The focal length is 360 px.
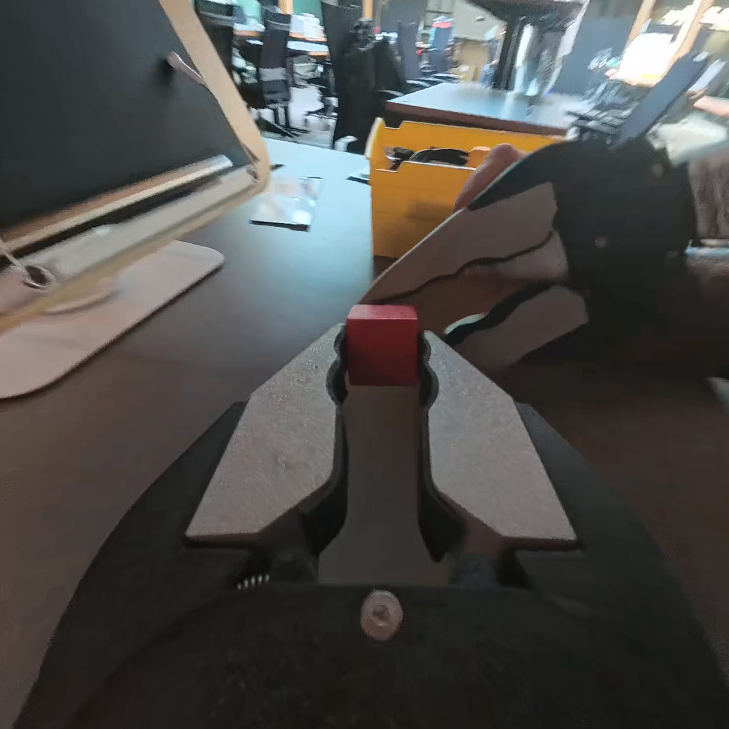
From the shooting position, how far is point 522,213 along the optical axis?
154 millimetres

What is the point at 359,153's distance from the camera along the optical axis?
1.98 m

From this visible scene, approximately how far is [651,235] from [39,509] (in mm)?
327

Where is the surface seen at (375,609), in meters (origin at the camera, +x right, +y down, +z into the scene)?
(0.002, 0.036, 0.052)

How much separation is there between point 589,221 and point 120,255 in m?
0.25

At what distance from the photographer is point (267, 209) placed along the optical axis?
0.49m

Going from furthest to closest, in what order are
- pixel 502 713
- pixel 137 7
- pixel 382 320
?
1. pixel 137 7
2. pixel 382 320
3. pixel 502 713

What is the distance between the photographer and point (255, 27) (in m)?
3.02

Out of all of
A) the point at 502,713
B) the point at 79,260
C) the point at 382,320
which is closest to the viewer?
the point at 502,713

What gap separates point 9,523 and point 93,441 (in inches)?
1.95

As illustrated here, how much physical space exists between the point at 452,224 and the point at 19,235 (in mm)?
206

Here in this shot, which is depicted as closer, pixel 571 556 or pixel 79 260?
pixel 571 556

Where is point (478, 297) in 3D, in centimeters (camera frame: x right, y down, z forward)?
(10.8, -6.3, 33.1)

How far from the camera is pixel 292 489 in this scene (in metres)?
0.07

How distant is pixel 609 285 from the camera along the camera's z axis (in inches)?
6.46

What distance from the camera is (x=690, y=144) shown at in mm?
4270

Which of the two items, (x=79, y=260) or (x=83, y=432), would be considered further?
(x=83, y=432)

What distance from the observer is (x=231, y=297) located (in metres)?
0.33

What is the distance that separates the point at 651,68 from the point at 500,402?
7.11 m

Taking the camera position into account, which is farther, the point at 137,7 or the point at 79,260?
the point at 137,7

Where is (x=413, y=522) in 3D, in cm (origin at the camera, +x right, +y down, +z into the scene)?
(2.6, 8.4, 18.9)

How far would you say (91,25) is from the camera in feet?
0.77

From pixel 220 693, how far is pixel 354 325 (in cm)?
9.7
